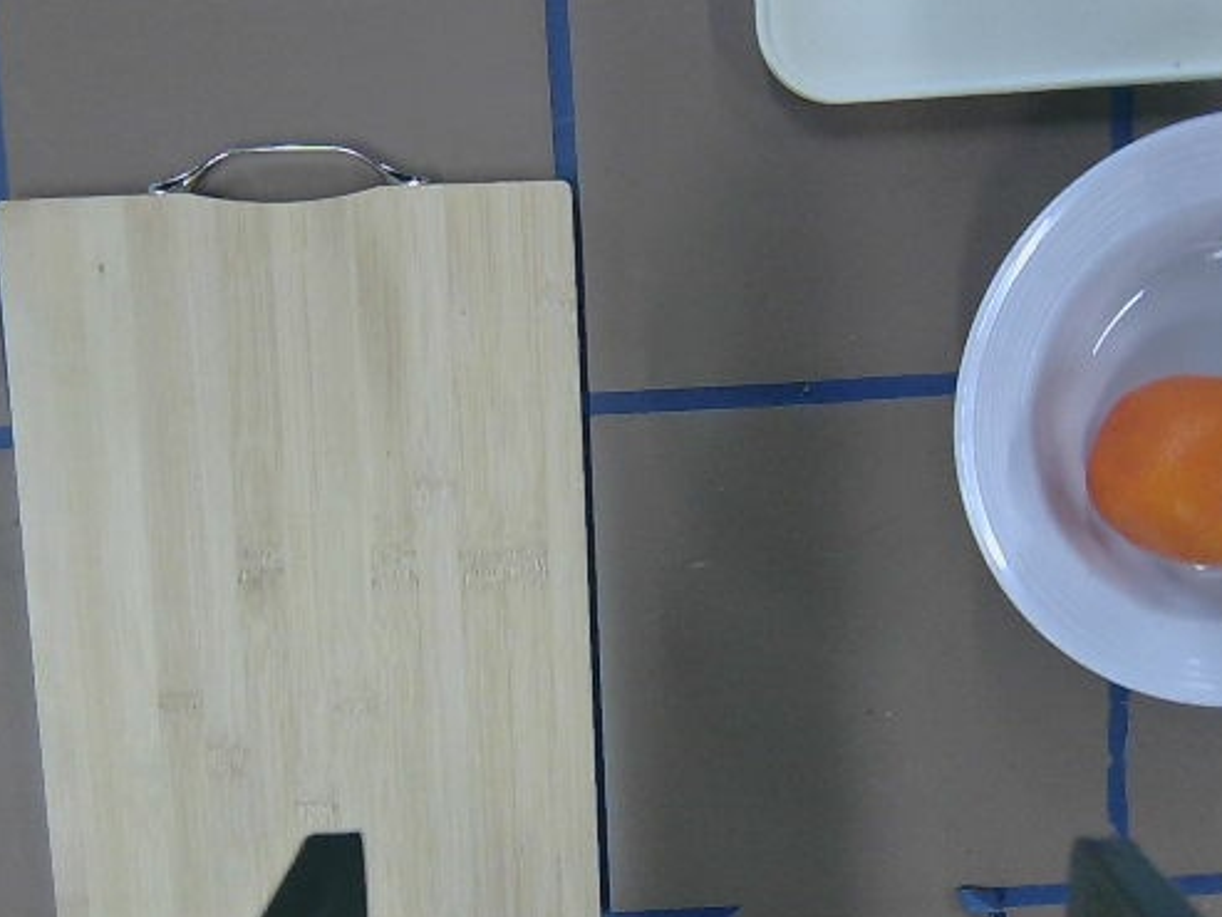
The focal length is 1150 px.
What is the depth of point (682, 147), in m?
0.490
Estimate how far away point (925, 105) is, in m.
0.493
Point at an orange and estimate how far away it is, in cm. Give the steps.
Position in the image: (1205, 472)
Edge pixels: (1207, 377), (1207, 563)
Size in the image = 563 − 377 = 186 px
Real size ≈ 7.6 cm
Depth = focal length × real size / size in the image = 1150 × 7.6 / 186 = 47.0 cm
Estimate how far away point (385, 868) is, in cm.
51.0
